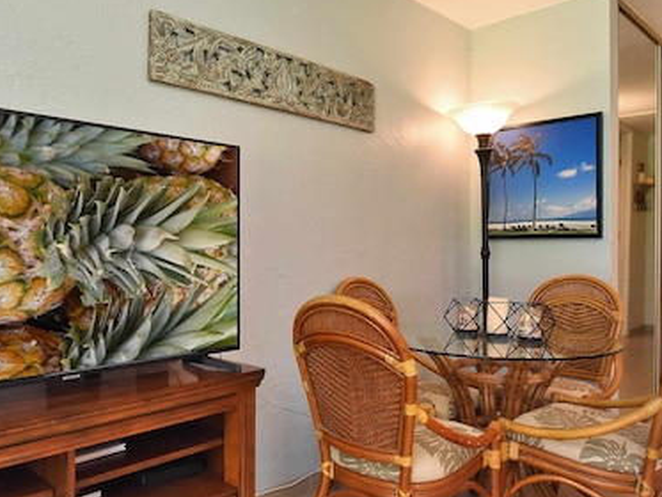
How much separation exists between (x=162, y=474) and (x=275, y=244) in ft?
3.71

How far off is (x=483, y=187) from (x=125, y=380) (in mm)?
2399

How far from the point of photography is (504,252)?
3700 mm

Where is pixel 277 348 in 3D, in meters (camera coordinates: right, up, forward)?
(-0.24, -0.45, 2.56)

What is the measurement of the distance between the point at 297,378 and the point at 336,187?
0.95 m

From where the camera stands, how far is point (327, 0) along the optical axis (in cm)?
285

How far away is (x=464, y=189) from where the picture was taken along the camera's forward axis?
3.84 m

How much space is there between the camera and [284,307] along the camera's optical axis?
259cm

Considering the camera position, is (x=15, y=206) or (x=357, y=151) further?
(x=357, y=151)

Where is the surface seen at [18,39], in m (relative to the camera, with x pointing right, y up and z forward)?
(-0.99, 0.66, 1.76)

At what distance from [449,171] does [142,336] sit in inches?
100

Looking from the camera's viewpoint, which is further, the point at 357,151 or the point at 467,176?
the point at 467,176

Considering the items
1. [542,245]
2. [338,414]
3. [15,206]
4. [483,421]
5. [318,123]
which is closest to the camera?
[15,206]

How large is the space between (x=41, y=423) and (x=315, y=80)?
6.51 feet

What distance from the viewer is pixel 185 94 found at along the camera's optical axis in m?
2.24

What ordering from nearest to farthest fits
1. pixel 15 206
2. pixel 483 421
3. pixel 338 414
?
pixel 15 206, pixel 338 414, pixel 483 421

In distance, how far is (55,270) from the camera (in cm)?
145

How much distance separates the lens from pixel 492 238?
3742 mm

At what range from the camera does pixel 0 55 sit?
1.72 metres

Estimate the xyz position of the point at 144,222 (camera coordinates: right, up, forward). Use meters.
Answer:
(-0.55, 0.07, 1.66)

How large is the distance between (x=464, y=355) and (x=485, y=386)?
31cm

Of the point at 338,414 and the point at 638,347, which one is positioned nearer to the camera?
the point at 338,414

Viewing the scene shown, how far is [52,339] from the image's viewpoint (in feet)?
4.82
